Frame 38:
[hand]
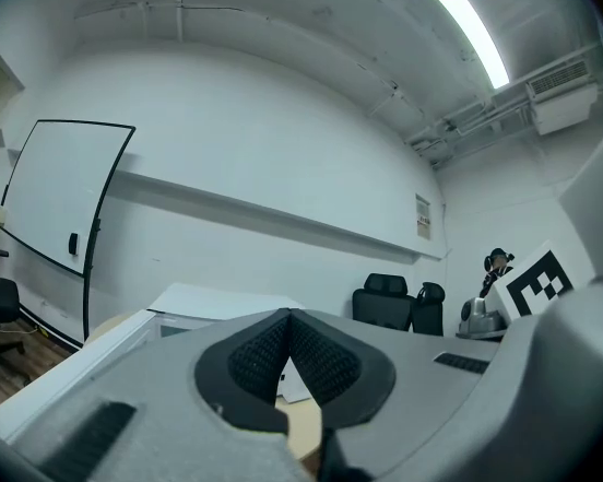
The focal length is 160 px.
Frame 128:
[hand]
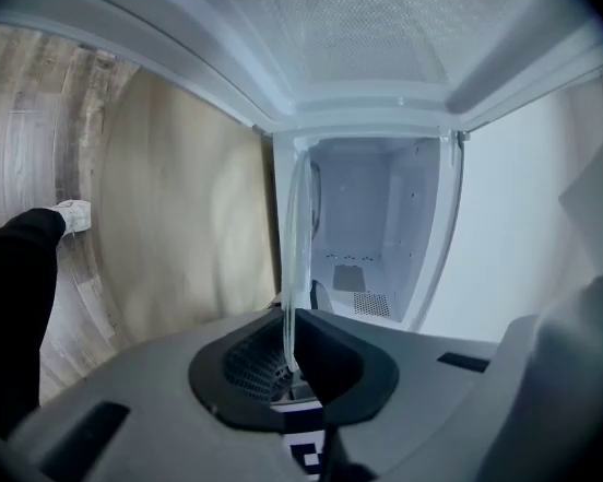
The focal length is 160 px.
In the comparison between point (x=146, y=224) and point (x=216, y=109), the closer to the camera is point (x=146, y=224).
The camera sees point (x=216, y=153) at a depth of 0.12 metres.
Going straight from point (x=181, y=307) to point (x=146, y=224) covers 0.07 metres.
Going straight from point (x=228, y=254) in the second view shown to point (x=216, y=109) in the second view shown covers 0.14 metres.
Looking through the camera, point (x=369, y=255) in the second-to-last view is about 1.63 metres away.
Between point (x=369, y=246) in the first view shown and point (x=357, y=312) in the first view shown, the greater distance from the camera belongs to point (x=369, y=246) in the first view shown.
